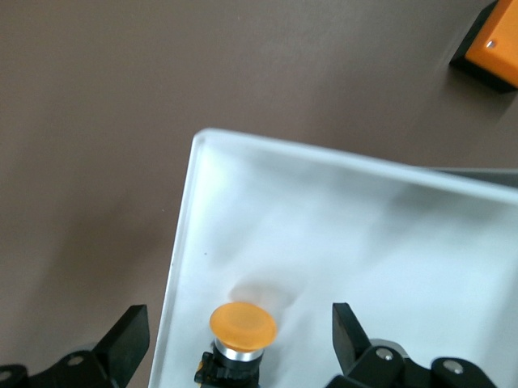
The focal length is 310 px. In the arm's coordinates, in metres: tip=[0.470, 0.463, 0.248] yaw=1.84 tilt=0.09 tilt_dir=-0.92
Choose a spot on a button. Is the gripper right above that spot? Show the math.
Button: at (244, 327)
Where the gripper would land: (247, 283)
Offset right in the picture ~ 0.000 m
Offset up in the picture ~ -0.015 m
Picture right, in the arm's axes = (cos(yaw), sin(yaw)) = (cos(1.84), sin(1.84)) = (-0.266, 0.964)
Picture up, in the arm's axes = (-sin(yaw), cos(yaw)) = (-0.964, -0.266)
Move = offset right * picture right + offset up * picture up = 0.000 * (-0.266, 0.964) + (-0.015) * (-0.964, -0.266) = (0.014, 0.004) m
Target = tip + move = (0.470, 0.463) + (0.014, 0.004) = (0.484, 0.467) m
Length of the move = sqrt(0.014**2 + 0.004**2) = 0.015 m
Lined up (within 0.02 m)? 0.015 < 0.02, so yes
